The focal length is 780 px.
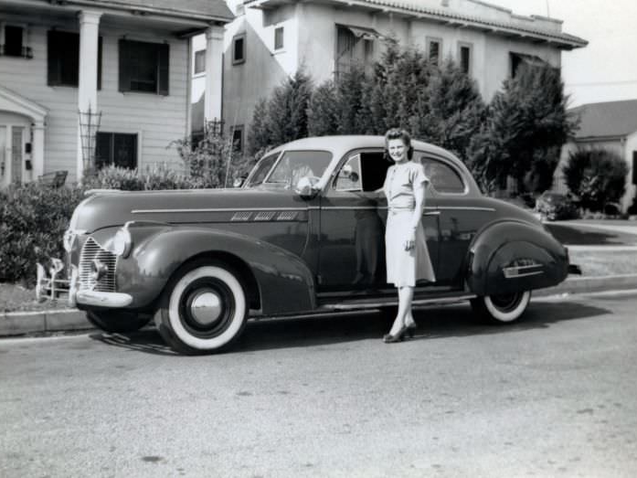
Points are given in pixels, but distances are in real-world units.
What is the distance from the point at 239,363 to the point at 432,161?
3189 mm

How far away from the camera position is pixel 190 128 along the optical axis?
21977 millimetres

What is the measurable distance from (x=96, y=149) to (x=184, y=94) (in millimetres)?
3040

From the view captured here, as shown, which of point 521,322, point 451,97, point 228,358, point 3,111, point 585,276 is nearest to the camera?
point 228,358

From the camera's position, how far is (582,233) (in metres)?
20.0

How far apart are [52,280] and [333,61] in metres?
17.6

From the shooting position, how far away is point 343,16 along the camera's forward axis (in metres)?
23.6

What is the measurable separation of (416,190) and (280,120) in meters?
13.9

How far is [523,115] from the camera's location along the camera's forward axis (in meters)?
20.8

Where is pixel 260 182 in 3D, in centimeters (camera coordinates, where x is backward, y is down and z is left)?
(-796, -58, 59)

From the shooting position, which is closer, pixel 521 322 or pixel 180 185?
pixel 521 322

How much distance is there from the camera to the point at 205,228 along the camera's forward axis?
6674mm

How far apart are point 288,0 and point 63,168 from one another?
320 inches

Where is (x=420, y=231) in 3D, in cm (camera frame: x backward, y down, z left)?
(-732, -7, -96)

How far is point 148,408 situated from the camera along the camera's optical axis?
16.0ft

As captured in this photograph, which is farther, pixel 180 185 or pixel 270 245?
pixel 180 185

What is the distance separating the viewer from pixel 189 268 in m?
6.38

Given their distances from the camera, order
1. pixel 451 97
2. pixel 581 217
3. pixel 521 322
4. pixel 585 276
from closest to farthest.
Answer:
1. pixel 521 322
2. pixel 585 276
3. pixel 451 97
4. pixel 581 217

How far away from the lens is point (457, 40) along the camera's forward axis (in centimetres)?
2595

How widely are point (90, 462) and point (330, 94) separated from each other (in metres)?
15.9

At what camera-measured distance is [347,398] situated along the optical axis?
518cm

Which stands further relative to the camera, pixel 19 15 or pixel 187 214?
pixel 19 15

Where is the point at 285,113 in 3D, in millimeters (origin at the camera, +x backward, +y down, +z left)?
(-20526, -3287, 864)
